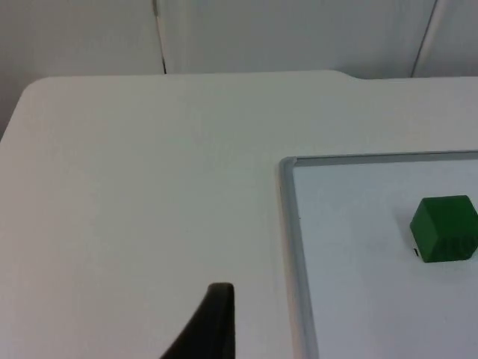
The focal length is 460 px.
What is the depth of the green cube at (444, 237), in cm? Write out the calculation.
Physical span ≈ 6.7 cm
Opposite edges: (442, 197), (446, 261)
Span in the image = √((446 - 442)² + (261 - 197)²) = 64 px
Distance from the camera = focal length · physical span / span in the image = 460 · 6.7 / 64 = 48.2 cm
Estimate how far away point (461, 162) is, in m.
0.592
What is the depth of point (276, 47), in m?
0.702
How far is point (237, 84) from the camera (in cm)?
71.0
